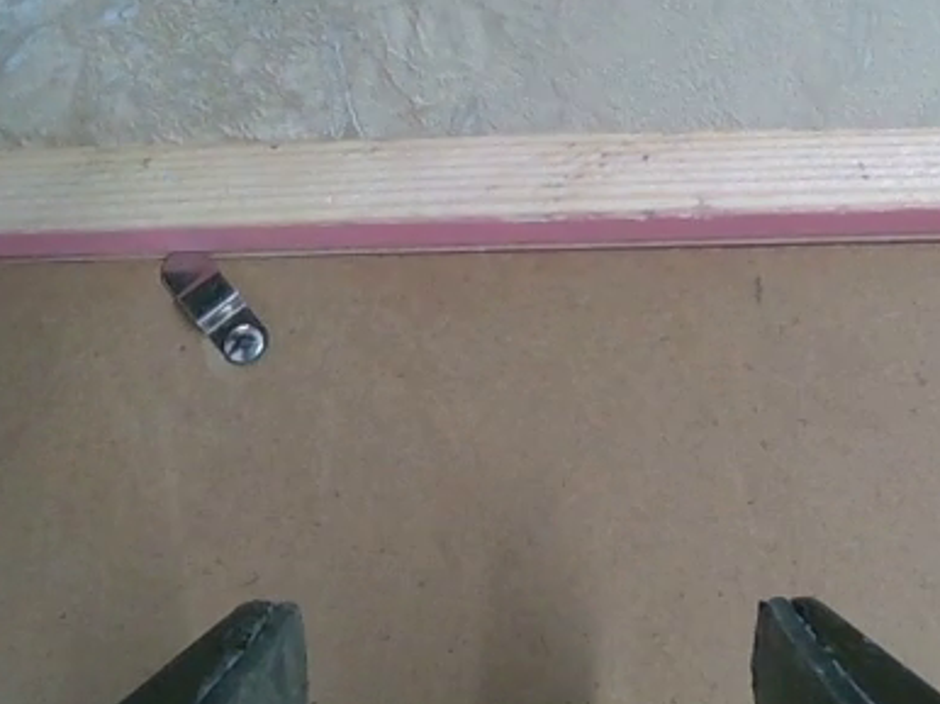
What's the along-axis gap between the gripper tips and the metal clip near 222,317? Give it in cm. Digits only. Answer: 7.0
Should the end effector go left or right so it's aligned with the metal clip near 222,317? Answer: left
